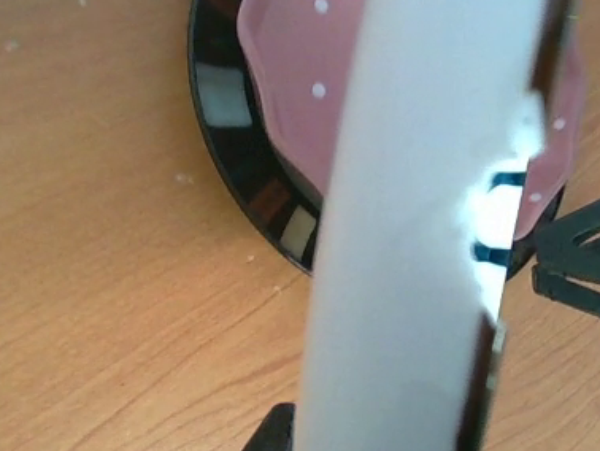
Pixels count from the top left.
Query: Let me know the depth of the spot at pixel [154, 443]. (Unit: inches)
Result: 10.1 in
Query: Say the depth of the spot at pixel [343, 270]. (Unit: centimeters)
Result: 5.7 cm
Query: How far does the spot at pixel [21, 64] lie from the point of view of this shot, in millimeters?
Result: 252 mm
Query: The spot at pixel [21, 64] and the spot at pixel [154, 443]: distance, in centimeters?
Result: 16.2 cm
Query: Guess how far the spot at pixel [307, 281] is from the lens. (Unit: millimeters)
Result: 295 mm
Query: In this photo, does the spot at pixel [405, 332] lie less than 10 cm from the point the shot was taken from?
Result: yes
